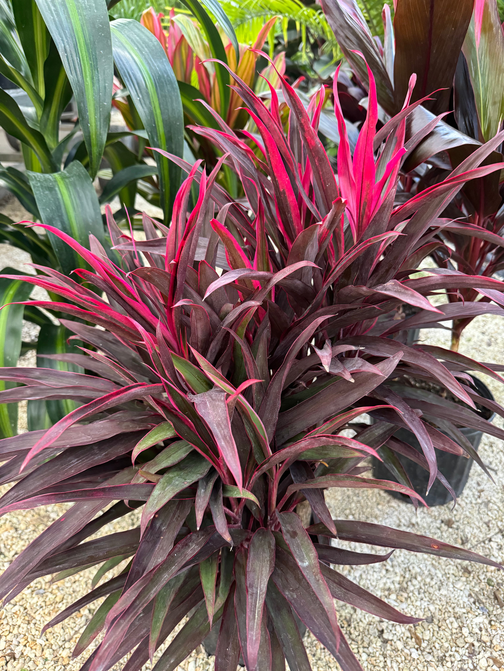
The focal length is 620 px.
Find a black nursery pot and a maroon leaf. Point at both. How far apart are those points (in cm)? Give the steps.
Black nursery pot: at (444, 463), depth: about 137.8 cm
Maroon leaf: at (93, 410), depth: about 78.2 cm
Gap in the image plane: about 65.5 cm
Depth gap = 137.8 - 78.2 = 59.6 cm
Total distance = sqrt(gap in the image plane^2 + depth gap^2) = sqrt(65.5^2 + 59.6^2) = 88.6 cm
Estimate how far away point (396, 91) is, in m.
1.107
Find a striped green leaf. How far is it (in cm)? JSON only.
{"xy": [152, 97], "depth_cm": 110.3}
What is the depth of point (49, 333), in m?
1.281
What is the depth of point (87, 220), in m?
1.137
